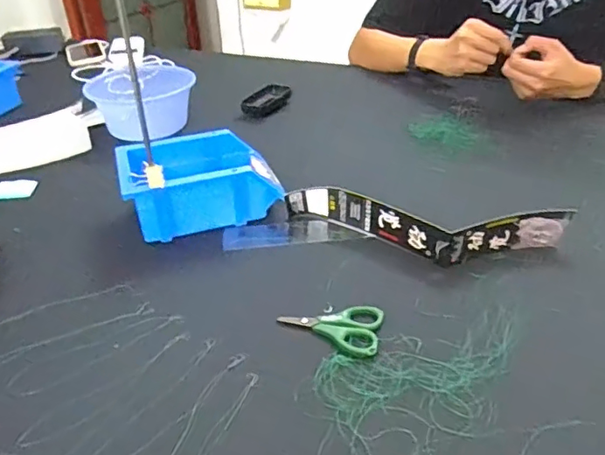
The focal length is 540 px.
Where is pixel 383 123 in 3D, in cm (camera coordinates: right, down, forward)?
(13.6, -17.4, 91.1)

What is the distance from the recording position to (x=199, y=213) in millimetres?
630

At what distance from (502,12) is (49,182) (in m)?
0.89

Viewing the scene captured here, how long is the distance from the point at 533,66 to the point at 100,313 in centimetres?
72.6

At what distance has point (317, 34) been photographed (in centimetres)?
204.2

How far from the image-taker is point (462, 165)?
834 millimetres

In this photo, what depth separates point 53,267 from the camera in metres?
0.59

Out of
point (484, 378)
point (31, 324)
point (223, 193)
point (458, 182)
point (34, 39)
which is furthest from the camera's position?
point (34, 39)

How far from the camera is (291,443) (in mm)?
408

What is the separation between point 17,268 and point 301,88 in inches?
25.20

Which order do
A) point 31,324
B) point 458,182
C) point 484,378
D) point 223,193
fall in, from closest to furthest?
point 484,378
point 31,324
point 223,193
point 458,182

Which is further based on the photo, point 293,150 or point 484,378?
point 293,150

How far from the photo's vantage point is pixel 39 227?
2.176 ft

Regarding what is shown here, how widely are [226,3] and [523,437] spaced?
2035mm

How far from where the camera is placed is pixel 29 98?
1268 mm

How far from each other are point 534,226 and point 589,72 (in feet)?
1.43

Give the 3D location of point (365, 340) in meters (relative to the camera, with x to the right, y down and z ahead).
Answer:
(0.057, 0.102, 0.490)

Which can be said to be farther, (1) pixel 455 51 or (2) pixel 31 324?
(1) pixel 455 51

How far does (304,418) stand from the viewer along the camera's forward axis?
424 mm

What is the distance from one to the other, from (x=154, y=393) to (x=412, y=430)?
8.45 inches

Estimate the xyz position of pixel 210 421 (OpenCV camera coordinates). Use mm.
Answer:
(-73, 153, 430)

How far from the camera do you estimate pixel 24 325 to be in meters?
0.52
